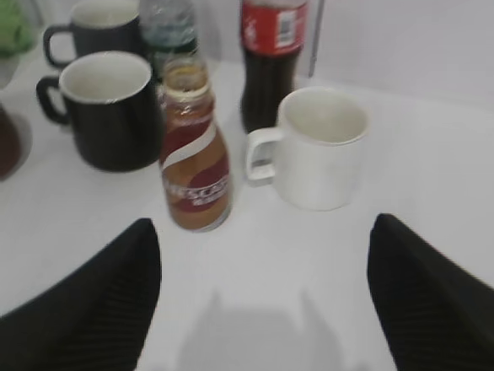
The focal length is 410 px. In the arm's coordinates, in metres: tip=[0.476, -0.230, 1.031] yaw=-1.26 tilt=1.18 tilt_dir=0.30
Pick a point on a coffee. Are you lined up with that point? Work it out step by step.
Coffee: at (194, 157)
Where the gripper would land, going straight down: below the image
Offset right in the image ≈ -0.044 m
Offset up in the image ≈ 0.131 m
Image right, in the arm's axes = (cos(yaw), sin(yaw)) = (cos(-1.26), sin(-1.26)) = (0.306, -0.952)
Image up, in the arm's axes = (-sin(yaw), cos(yaw)) = (0.952, 0.306)
Move = offset right · image right + offset up · image up = -0.044 · (0.306, -0.952) + 0.131 · (0.952, 0.306) = (0.111, 0.082) m
Target = tip + move = (0.476, -0.230) + (0.111, 0.082) = (0.587, -0.148) m
Length of the move = √(0.111² + 0.082²) = 0.138 m
Lined up (within 0.02 m)? 0.138 ≥ 0.02, so no
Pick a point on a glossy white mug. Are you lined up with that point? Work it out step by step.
Glossy white mug: at (322, 148)
Where the gripper would land, going straight down: below the image
Offset right in the image ≈ 0.048 m
Offset up in the image ≈ 0.157 m
Image right, in the arm's axes = (cos(yaw), sin(yaw)) = (cos(-1.26), sin(-1.26)) = (0.306, -0.952)
Image up, in the arm's axes = (-sin(yaw), cos(yaw)) = (0.952, 0.306)
Move = offset right · image right + offset up · image up = 0.048 · (0.306, -0.952) + 0.157 · (0.952, 0.306) = (0.164, 0.002) m
Target = tip + move = (0.476, -0.230) + (0.164, 0.002) = (0.640, -0.228) m
Length of the move = √(0.164² + 0.002²) = 0.164 m
Lined up (within 0.02 m)? 0.164 ≥ 0.02, so no
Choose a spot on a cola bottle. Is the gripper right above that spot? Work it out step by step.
Cola bottle: at (271, 47)
Where the gripper would land, going straight down: below the image
Offset right in the image ≈ 0.011 m
Offset up in the image ≈ 0.249 m
Image right, in the arm's axes = (cos(yaw), sin(yaw)) = (cos(-1.26), sin(-1.26)) = (0.306, -0.952)
Image up, in the arm's axes = (-sin(yaw), cos(yaw)) = (0.952, 0.306)
Move = offset right · image right + offset up · image up = 0.011 · (0.306, -0.952) + 0.249 · (0.952, 0.306) = (0.240, 0.066) m
Target = tip + move = (0.476, -0.230) + (0.240, 0.066) = (0.716, -0.164) m
Length of the move = √(0.240² + 0.066²) = 0.249 m
Lined up (within 0.02 m)? 0.249 ≥ 0.02, so no
